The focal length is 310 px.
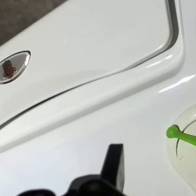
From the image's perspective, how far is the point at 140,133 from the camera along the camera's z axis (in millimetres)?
453

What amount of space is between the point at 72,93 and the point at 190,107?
0.176 m

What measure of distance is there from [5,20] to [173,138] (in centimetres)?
120.8

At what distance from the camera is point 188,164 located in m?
0.442

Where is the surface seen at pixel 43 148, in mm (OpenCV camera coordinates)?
(-87, 84, 532)

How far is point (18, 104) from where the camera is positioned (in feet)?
1.730

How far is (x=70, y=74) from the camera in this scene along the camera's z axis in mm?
474

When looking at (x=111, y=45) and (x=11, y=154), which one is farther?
(x=11, y=154)

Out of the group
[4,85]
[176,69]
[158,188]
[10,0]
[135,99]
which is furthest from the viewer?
[10,0]

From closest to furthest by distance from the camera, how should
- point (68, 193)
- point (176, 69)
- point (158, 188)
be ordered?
point (68, 193)
point (176, 69)
point (158, 188)

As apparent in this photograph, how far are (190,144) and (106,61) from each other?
165mm

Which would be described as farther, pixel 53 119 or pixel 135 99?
pixel 53 119

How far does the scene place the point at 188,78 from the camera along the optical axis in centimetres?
39.9

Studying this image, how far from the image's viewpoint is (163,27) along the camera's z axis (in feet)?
1.308

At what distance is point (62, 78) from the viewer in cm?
48.1

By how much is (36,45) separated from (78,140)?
0.157 metres

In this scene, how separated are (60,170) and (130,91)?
195 mm

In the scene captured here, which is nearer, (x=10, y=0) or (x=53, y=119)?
(x=53, y=119)

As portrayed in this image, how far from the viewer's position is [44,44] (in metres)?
0.488

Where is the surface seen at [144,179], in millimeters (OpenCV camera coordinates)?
(73, 129, 488)

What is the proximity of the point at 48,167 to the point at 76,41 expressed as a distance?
22.1 cm

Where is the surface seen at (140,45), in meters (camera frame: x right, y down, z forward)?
(0.057, -0.069, 0.416)

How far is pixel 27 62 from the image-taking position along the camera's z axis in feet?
1.660
